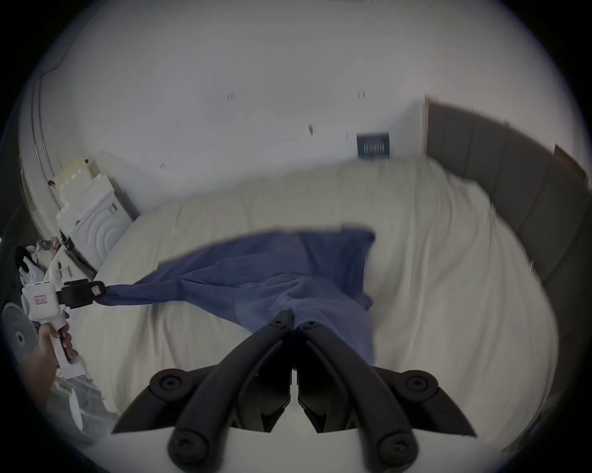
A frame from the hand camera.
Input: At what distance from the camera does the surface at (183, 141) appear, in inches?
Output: 31.1 inches or so.
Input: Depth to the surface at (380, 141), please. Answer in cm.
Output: About 75.4 centimetres from the camera.
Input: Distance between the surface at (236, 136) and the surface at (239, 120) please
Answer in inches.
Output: Roughly 3.5 inches.
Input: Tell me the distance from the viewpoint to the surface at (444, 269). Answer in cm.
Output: About 24.6 centimetres from the camera.
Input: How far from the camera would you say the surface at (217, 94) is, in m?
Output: Roughly 0.620 metres from the viewpoint.
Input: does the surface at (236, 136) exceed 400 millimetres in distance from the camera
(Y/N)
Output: Y
